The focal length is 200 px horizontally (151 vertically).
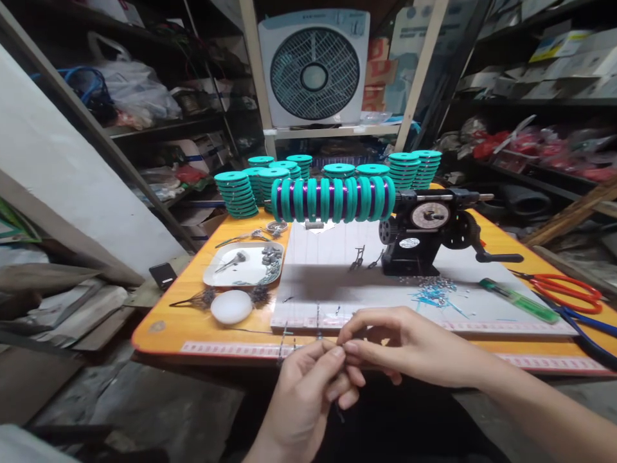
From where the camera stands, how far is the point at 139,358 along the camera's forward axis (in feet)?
0.903

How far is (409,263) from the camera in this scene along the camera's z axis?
0.349 metres

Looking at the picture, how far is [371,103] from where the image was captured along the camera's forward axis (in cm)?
81.5

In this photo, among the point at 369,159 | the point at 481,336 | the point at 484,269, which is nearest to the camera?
the point at 481,336

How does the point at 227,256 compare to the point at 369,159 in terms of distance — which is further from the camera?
the point at 369,159

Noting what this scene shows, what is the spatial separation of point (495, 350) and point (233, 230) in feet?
1.724

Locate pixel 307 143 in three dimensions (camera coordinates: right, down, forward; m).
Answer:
(-0.006, -0.577, 1.002)

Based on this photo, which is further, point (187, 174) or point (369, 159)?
point (187, 174)

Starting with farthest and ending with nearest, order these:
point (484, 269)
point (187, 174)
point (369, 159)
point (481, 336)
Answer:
point (187, 174), point (369, 159), point (484, 269), point (481, 336)

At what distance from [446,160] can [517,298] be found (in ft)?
6.218

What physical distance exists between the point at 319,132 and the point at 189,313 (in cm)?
74.4

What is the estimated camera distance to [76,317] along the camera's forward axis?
2.356 ft

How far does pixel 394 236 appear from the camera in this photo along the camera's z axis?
29.2 centimetres

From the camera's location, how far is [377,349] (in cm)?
19.5

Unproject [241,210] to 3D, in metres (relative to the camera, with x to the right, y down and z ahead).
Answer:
(-0.176, -0.072, 0.533)

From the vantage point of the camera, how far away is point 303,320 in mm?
280

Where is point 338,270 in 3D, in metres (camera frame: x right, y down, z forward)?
(0.052, 0.091, 0.363)

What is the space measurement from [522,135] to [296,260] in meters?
1.538

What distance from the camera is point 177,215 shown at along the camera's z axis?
129.5cm

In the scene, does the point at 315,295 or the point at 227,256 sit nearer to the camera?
the point at 315,295

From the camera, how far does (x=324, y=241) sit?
0.463m

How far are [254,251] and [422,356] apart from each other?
33.7 cm

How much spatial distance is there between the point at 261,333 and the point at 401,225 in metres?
0.280
